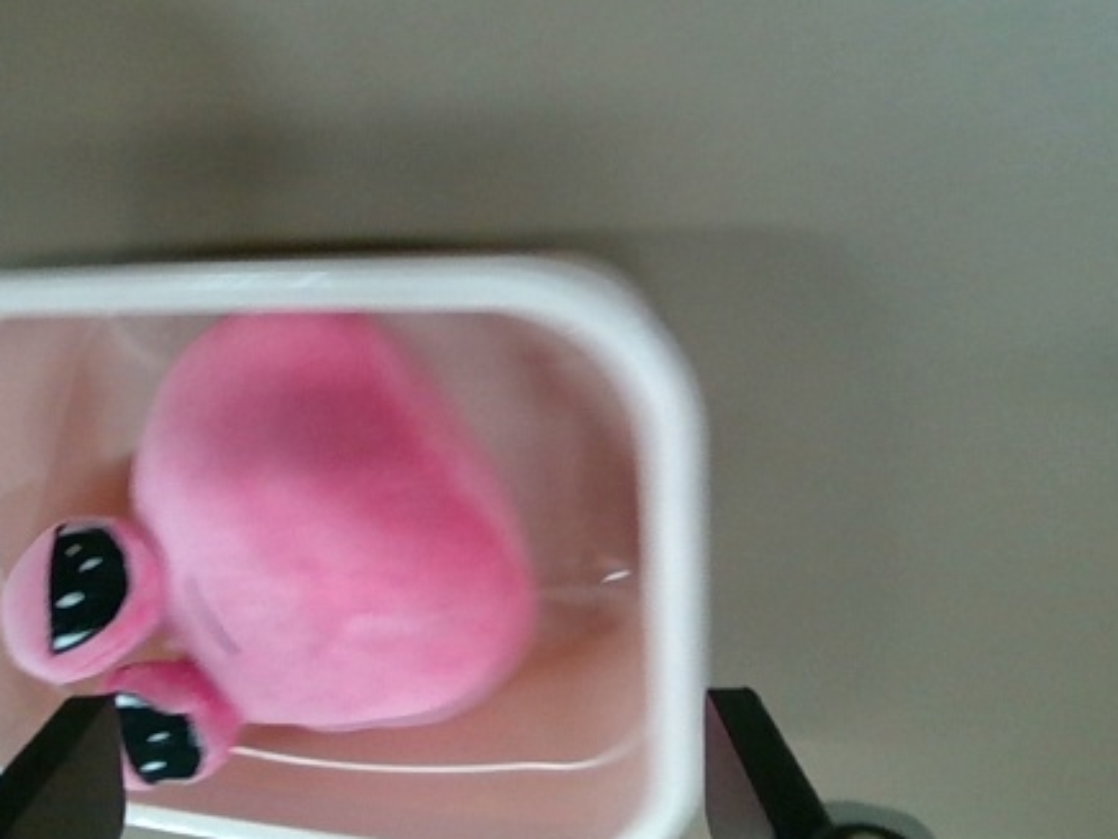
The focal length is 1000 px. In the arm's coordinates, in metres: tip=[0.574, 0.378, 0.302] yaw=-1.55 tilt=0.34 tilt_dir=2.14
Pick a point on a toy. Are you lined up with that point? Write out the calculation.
Toy: pixel (334, 524)
Where the gripper would land: (642, 296)
Error right in the picture ≈ -0.096 m
Error up in the picture ≈ -0.064 m
Picture right, in the arm's axes = (cos(yaw), sin(yaw)) = (cos(-1.55), sin(-1.55)) = (0.021, -1.000)
Picture up, in the arm's axes = (-sin(yaw), cos(yaw)) = (1.000, 0.021)
Move = error right × picture right + error up × picture up = -0.096 × (0.021, -1.000) + (-0.064) × (1.000, 0.021) = (-0.066, 0.095) m
New position = tip + move = (0.574, 0.378) + (-0.066, 0.095) = (0.508, 0.473) m
Distance to move = √((-0.066)² + 0.095²) = 0.116 m
Lined up (within 0.02 m)? 0.116 ≥ 0.02, so no
